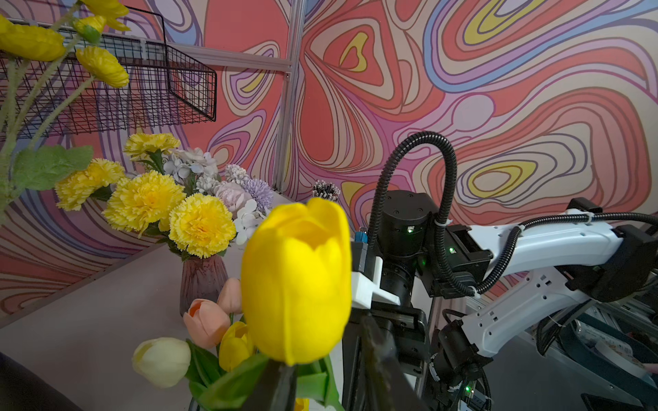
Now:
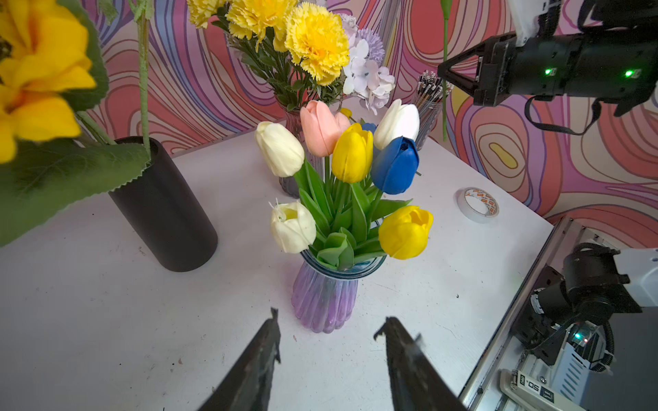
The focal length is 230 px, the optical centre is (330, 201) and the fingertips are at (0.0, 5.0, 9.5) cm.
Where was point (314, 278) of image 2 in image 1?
out of view
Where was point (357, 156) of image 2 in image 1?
[240, 356]
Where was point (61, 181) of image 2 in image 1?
out of view
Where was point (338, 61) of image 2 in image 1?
[225, 238]
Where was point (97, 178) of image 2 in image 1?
out of view
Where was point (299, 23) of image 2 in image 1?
[182, 215]
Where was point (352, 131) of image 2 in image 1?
[233, 336]
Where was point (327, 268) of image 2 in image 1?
out of view
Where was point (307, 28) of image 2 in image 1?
[191, 219]
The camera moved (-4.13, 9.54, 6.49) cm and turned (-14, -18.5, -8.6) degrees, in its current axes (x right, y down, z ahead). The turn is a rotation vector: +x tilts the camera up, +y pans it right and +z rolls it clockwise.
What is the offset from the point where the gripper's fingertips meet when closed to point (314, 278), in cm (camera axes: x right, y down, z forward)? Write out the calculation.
Same point in image 1: out of view, so can't triangulate
Depth by eye ≈ 28.2 cm
Right of the camera ≈ -2.0 cm
Down from the camera ≈ 8.8 cm
From the fingertips = (right, down, depth) − fingertips = (-2.0, 8.8, 28.2) − (0.0, 5.0, 9.5) = (-2.0, 3.8, 18.7) cm
Would closing now pinch that exact spot? no
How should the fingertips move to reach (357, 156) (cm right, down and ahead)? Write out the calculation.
Same point in image 1: (240, 356)
Lens distortion: small, but non-square pixels can throw off triangulation
Depth by eye ≈ 17.4 cm
Right of the camera ≈ 2.1 cm
Down from the camera ≈ -3.2 cm
From the fingertips = (right, down, depth) − fingertips = (2.1, -3.2, 17.4) − (0.0, 5.0, 9.5) = (2.1, -8.2, 7.9) cm
Would closing now pinch that exact spot? no
